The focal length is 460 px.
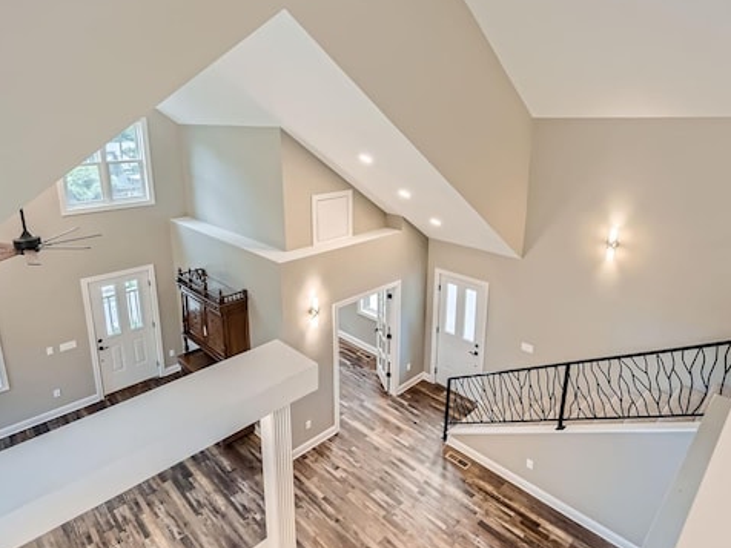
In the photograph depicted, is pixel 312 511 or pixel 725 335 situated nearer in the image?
pixel 725 335

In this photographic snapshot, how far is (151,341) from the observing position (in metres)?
7.72

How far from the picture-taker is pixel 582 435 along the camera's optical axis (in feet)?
15.7

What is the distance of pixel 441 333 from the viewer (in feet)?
24.8

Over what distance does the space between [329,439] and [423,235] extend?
130 inches

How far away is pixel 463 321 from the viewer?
7.19 metres

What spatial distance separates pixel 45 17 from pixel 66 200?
523 centimetres

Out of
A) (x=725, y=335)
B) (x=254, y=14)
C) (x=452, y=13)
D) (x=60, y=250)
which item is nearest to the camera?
(x=254, y=14)

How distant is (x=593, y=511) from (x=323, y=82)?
506cm

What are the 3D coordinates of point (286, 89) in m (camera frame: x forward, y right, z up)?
(3.96, -0.69, 1.61)

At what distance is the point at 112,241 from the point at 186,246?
1017 millimetres

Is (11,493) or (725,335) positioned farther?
(725,335)

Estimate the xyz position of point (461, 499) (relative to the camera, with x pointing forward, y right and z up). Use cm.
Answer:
(551, 112, -263)

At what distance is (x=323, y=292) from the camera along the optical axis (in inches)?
236

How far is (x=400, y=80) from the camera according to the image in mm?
3588

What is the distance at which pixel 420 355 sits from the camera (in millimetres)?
7889

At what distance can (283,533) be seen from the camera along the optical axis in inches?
173

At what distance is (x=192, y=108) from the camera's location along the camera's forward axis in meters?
5.87

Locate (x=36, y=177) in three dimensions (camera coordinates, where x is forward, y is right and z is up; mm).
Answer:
(2075, -1486, 439)

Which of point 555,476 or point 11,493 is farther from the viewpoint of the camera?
point 555,476

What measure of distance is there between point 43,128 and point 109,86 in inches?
14.0

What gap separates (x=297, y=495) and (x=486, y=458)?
2387mm

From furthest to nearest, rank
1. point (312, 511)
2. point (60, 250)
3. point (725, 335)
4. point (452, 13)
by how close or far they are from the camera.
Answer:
point (60, 250) > point (312, 511) > point (725, 335) > point (452, 13)
